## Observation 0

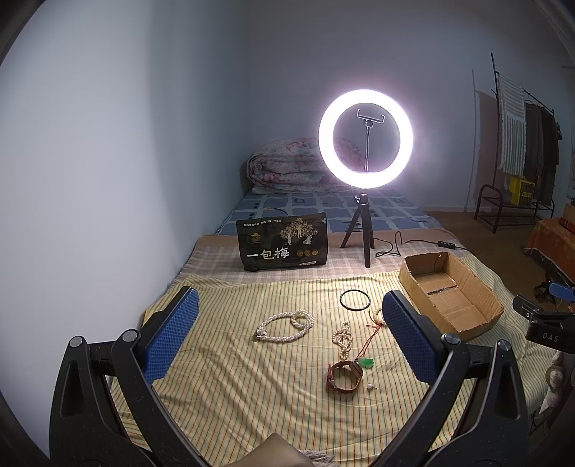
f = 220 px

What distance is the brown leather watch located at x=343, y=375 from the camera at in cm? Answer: 30 cm
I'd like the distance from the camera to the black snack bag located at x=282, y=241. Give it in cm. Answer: 58 cm
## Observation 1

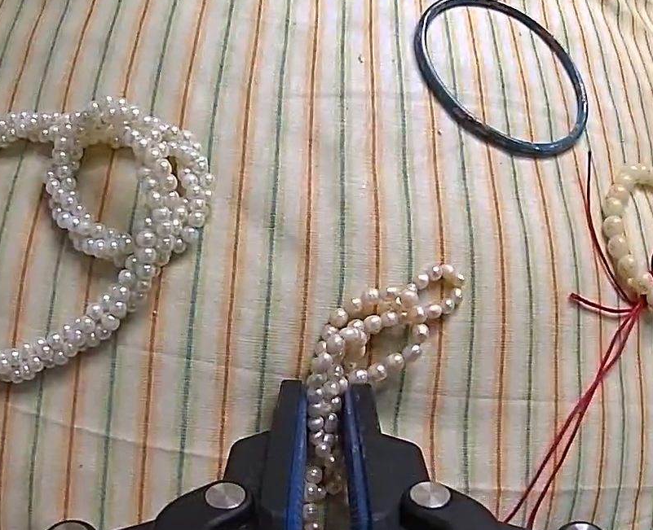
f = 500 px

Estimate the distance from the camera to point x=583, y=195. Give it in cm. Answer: 15 cm
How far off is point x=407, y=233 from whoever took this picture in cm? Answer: 14 cm
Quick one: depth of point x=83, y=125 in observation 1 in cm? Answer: 12 cm
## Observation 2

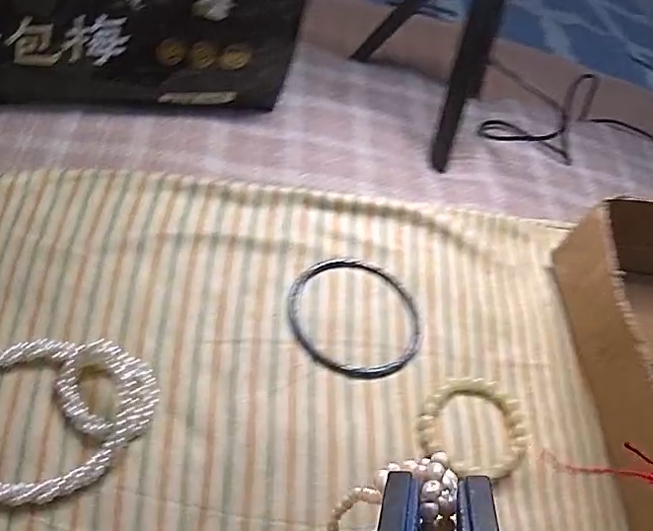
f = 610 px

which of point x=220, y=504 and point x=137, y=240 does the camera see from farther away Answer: Point x=137, y=240
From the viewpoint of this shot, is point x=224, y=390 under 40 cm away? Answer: Yes
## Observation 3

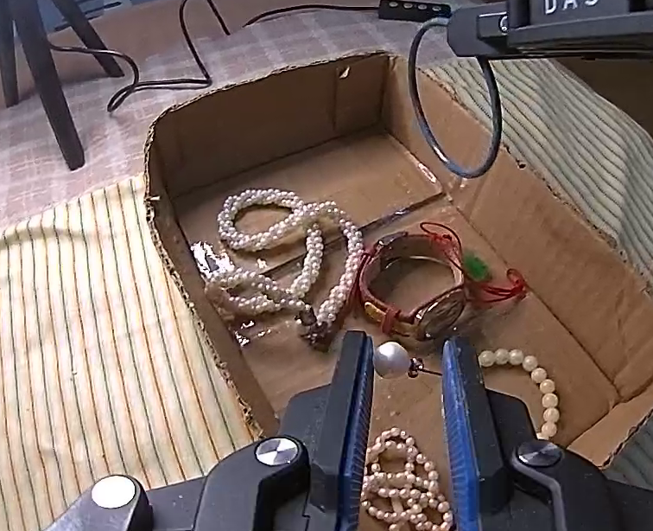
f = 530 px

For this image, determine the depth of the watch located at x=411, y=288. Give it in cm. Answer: 29 cm
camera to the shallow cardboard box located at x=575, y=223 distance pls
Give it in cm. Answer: 24 cm
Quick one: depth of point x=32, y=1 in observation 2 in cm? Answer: 30 cm
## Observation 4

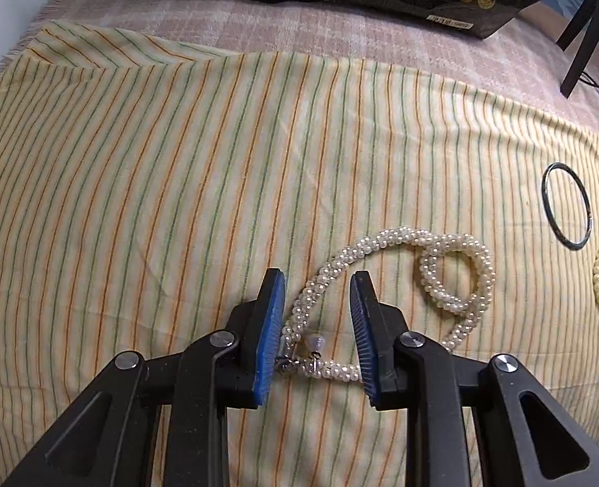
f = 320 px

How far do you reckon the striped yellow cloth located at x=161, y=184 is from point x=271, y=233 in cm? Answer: 6 cm
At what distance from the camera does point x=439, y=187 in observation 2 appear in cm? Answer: 40 cm
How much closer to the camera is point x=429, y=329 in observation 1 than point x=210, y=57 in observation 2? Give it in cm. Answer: 23 cm
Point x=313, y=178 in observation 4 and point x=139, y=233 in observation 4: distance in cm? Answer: 9 cm
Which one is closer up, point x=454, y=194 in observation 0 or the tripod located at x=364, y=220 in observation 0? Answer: The tripod located at x=364, y=220 in observation 0
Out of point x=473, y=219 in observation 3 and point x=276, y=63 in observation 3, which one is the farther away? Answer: Point x=276, y=63 in observation 3
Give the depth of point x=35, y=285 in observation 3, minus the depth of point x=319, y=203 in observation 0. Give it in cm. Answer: -88 cm
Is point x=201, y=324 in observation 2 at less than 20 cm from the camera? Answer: No
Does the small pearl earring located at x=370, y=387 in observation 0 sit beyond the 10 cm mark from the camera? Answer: Yes
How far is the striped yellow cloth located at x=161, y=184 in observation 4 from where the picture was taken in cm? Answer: 14 cm
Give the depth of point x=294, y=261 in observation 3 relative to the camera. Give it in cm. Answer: 29 cm
